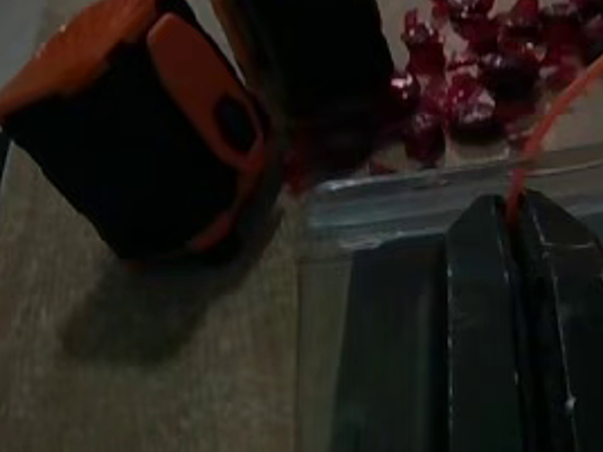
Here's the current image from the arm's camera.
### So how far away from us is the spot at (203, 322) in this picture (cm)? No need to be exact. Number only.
35

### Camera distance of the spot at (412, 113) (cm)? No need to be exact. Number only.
40

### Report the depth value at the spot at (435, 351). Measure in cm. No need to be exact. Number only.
8

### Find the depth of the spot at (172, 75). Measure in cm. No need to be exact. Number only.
34

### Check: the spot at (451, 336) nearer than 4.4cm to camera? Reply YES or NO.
NO

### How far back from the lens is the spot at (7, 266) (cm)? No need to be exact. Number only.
42

